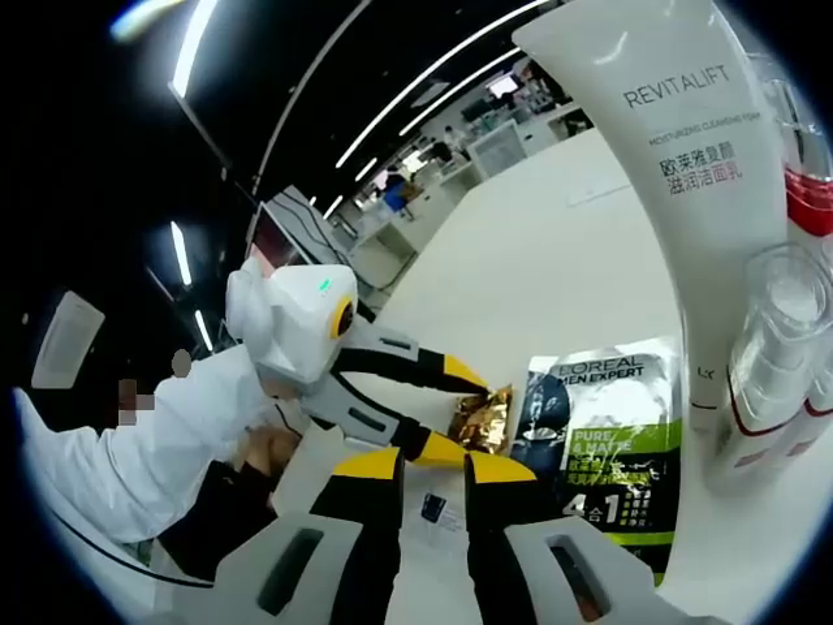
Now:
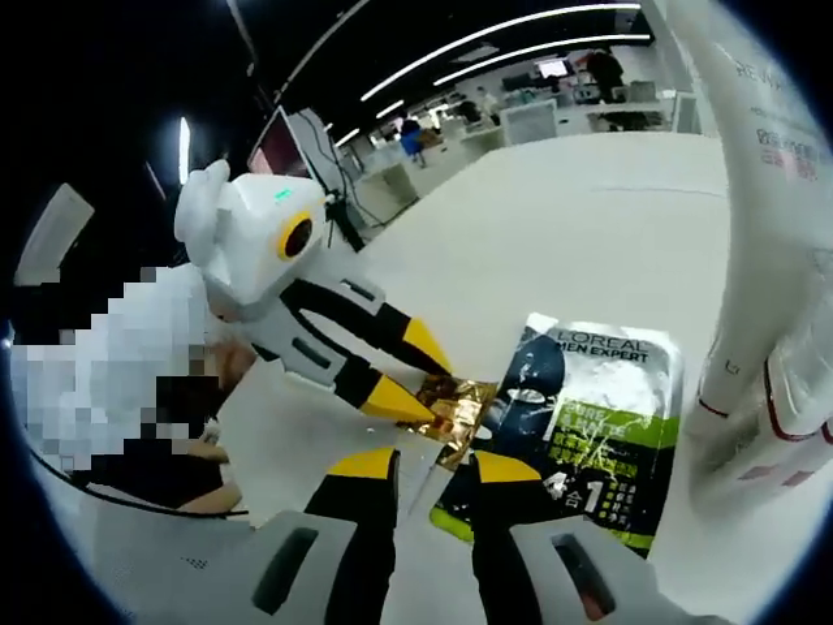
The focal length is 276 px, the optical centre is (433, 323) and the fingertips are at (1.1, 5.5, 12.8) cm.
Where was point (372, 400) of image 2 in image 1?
[425, 454]
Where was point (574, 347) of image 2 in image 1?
[575, 379]
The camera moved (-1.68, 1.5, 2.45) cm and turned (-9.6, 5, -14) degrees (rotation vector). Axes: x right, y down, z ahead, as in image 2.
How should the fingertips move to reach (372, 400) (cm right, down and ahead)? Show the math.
Match in image 1: (425, 454)
Lens distortion: too large to triangulate
Depth ≈ 15.3 cm
Right of the camera ≈ -3.5 cm
Down from the camera ≈ 4.5 cm
From the fingertips = (right, down, depth) - fingertips = (-3.5, 4.5, 15.3) - (1.1, 5.5, 12.8) = (-4.6, -1.0, 2.5) cm
If I closed now, would that point be between the fingertips? no
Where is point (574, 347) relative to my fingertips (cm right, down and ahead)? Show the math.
Match in image 1: (575, 379)
Lens distortion: large, but it has little effect on this depth
Corrected for the turn = (575, 379) rotated by (9.6, -5, 14) degrees = (532, 359)
Parallax in x = 532 - 574 = -42 px
Pixels from centre = 532 - 433 = 99 px
Depth = (focal length × move right - pixels from centre × move ahead) / parallax = (276 × (-1.68) - 99 × 2.45) / (-42) = (-463.68 - 242.55) / (-42) = -706.23 / (-42) = 16.8 cm
Right of the camera ≈ 9.5 cm
Down from the camera ≈ 1.6 cm
From the fingertips = (right, down, depth) - fingertips = (9.5, 1.6, 16.8) - (1.1, 5.5, 12.8) = (8.4, -3.9, 4.0) cm
If I closed now, would that point be between the fingertips? no
